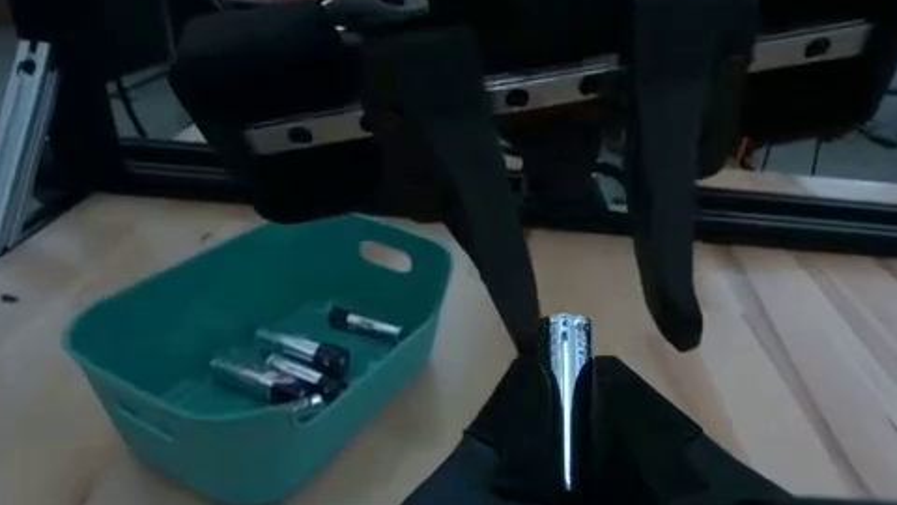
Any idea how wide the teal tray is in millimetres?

Probably around 158 millimetres.

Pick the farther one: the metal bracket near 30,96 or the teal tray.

The more distant is the metal bracket.

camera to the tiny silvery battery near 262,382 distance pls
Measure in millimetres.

Close to 282 millimetres.

